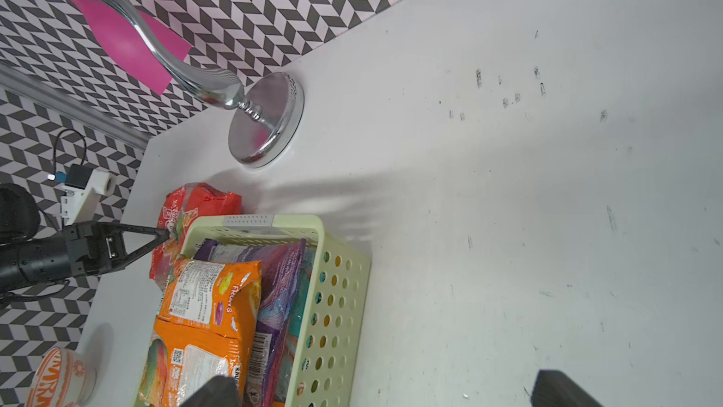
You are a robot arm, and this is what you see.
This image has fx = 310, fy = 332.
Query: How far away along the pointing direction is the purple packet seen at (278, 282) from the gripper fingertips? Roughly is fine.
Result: Roughly 16 cm
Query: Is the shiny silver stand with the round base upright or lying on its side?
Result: It is lying on its side.
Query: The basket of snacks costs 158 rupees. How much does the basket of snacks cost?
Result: 158 rupees.
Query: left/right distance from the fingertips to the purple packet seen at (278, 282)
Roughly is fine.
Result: 8 cm to the left
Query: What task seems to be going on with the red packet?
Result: Another gripper is handling the red packet by the basket.
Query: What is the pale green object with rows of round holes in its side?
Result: It is a plastic basket.
